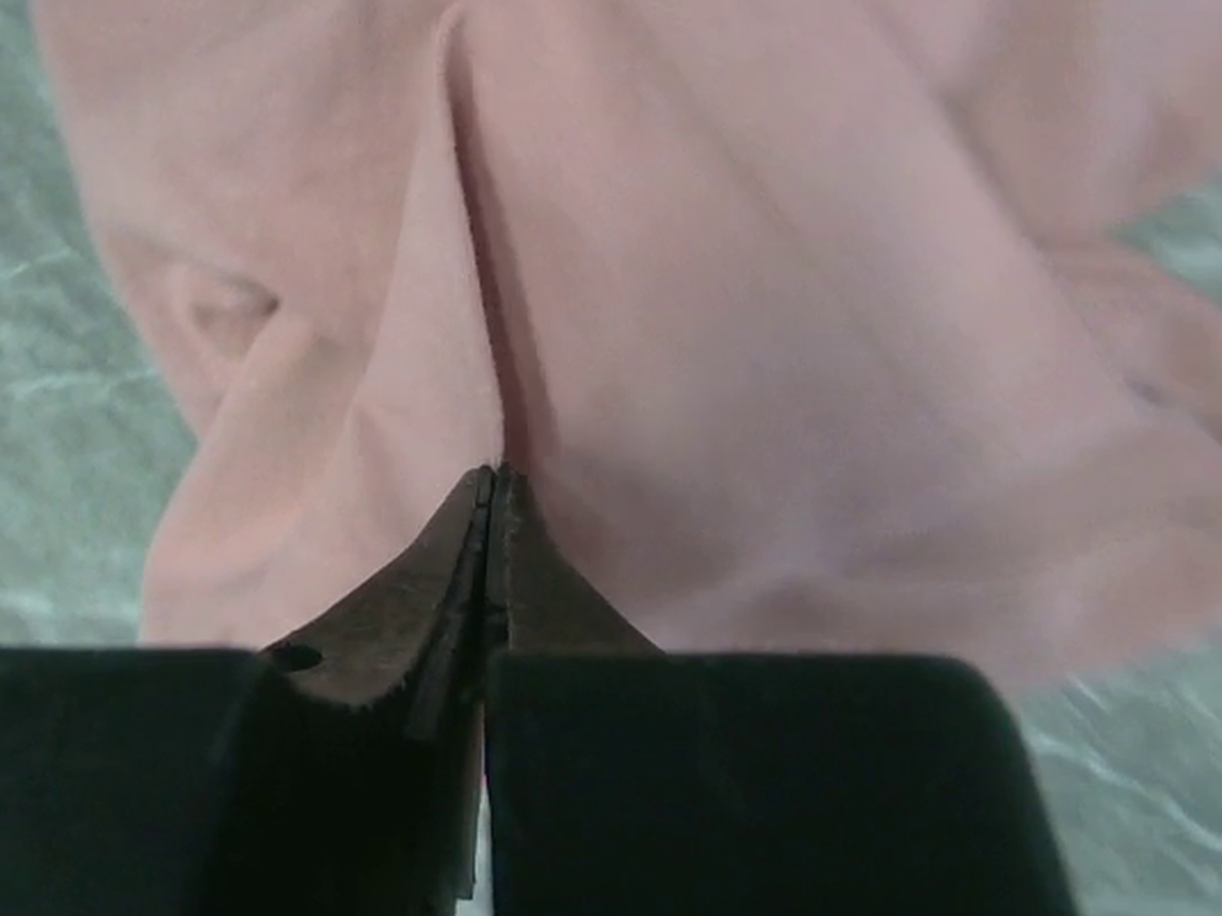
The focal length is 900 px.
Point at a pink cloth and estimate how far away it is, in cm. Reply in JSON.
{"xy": [709, 211], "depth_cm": 14.1}
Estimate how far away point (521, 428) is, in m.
0.160
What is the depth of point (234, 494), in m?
0.200
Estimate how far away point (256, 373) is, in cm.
18.9
